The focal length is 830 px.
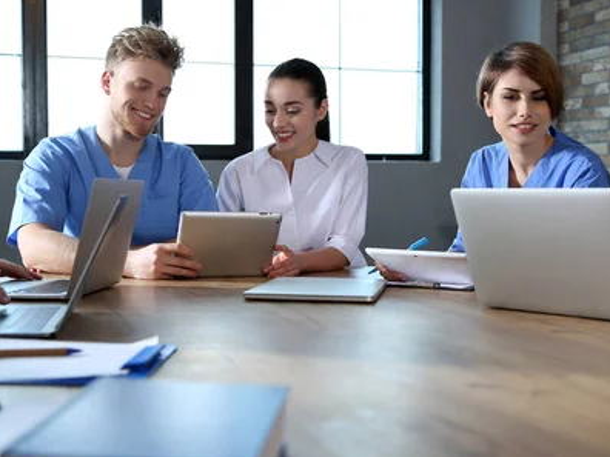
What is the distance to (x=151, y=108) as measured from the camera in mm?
2414

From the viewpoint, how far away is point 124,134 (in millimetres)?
2462

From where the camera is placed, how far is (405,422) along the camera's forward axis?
76 cm

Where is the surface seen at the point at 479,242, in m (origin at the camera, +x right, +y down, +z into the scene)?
(0.31, 0.02, 1.45)

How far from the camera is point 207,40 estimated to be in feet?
14.9

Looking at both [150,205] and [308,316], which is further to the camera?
[150,205]

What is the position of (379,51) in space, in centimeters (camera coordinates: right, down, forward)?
(44, -105, 485)

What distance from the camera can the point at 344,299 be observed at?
1.58m

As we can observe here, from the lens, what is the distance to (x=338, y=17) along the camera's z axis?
476 centimetres

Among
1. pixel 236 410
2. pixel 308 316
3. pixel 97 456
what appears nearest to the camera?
pixel 97 456

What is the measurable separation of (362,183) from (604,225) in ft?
5.06

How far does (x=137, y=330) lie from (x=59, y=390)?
0.41 m

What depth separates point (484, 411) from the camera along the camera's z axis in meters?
0.79

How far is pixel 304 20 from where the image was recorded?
185 inches

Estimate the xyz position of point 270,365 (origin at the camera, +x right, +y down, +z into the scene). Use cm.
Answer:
(-4, 17, 101)

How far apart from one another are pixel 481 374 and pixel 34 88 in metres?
3.70

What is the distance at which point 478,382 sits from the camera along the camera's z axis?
91 centimetres

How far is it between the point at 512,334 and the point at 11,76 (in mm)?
3577

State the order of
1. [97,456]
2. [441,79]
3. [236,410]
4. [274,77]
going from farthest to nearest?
1. [441,79]
2. [274,77]
3. [236,410]
4. [97,456]

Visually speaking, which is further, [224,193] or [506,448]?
[224,193]

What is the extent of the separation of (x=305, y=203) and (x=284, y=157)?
0.19 metres

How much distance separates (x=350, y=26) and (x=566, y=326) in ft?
12.3

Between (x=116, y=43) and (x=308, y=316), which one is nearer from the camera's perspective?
(x=308, y=316)
